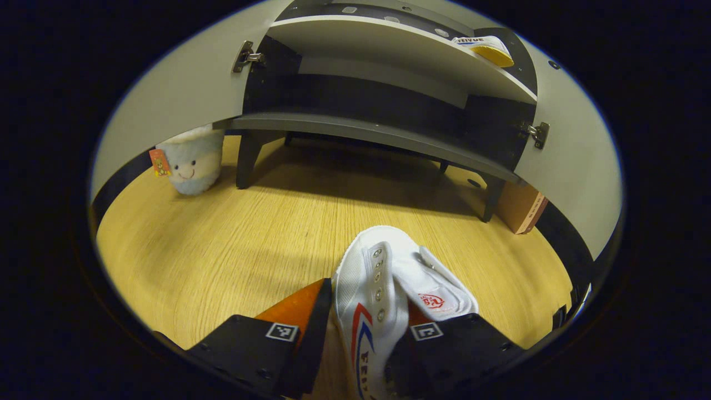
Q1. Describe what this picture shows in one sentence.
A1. A gripper holds a white shoe with red and blue markings above a light wood surface, facing an open cabinet with dark legs, with a smiling plush toy off to the left.

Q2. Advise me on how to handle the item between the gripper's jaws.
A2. Hold it gently but firmly so that its soft material isn't crushed and it doesn't slip.

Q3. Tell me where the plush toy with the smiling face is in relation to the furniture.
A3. It is on the wood surface next to the cabinet's left front leg.

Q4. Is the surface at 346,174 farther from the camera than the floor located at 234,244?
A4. Yes

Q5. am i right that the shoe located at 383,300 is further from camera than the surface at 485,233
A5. No

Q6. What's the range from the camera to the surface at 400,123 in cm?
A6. Roughly 33.5 cm

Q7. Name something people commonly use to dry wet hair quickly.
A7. A hair dryer

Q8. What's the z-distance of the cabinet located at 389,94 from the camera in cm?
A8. Roughly 38.6 cm

